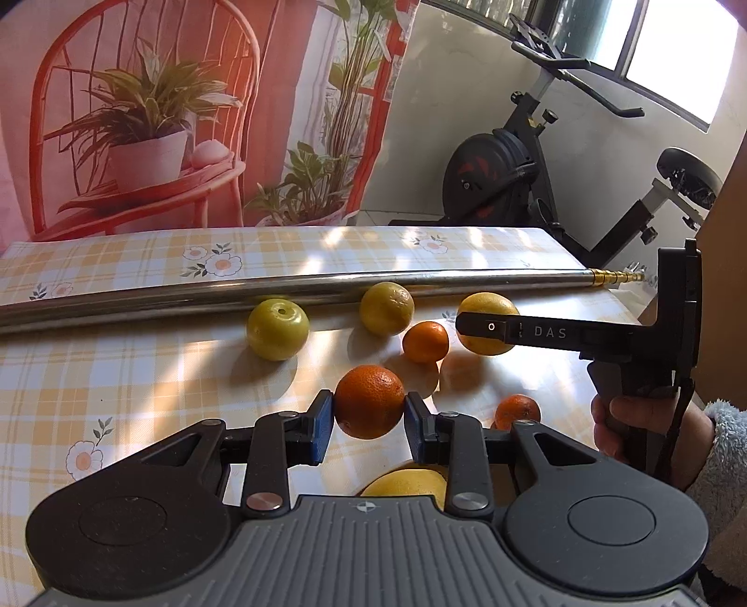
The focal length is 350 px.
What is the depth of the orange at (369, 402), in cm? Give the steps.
Real span ~ 3.1 cm
Opposite edges: (369, 364), (369, 439)
Span in pixels = 439 - 364 = 75 px
Distance = focal length * real span / span in pixels = 350 * 3.1 / 75 = 14.5 cm
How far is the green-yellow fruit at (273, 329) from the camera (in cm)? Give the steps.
Real span ~ 4.6 cm
Opposite edges: (246, 329), (309, 329)
Span in pixels = 309 - 246 = 63 px
Distance = focal length * real span / span in pixels = 350 * 4.6 / 63 = 25.6 cm
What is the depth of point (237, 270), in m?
0.330
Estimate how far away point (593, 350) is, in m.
0.178
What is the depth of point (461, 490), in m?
0.064
